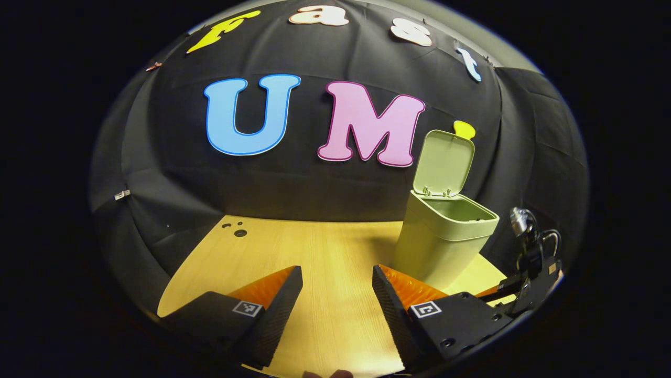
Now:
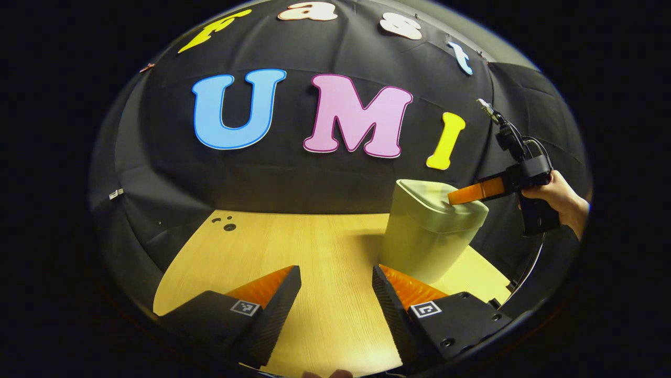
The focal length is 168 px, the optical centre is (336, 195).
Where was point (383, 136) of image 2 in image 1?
[396, 145]
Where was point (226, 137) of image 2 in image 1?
[240, 143]
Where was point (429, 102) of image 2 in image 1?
[441, 110]
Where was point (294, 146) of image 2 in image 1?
[308, 153]
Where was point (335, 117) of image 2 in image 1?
[350, 126]
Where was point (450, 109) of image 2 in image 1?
[461, 117]
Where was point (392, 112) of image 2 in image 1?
[405, 121]
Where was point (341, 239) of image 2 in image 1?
[352, 246]
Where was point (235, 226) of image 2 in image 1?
[245, 231]
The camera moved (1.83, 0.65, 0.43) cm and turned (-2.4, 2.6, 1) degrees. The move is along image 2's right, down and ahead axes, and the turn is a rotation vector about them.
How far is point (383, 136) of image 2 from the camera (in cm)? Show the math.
Match in image 1: (396, 145)
Lens distortion: too large to triangulate
Estimated depth ≈ 53.2 cm
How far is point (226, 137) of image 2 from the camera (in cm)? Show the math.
Match in image 1: (240, 143)
Lens distortion: too large to triangulate
Estimated depth ≈ 42.0 cm
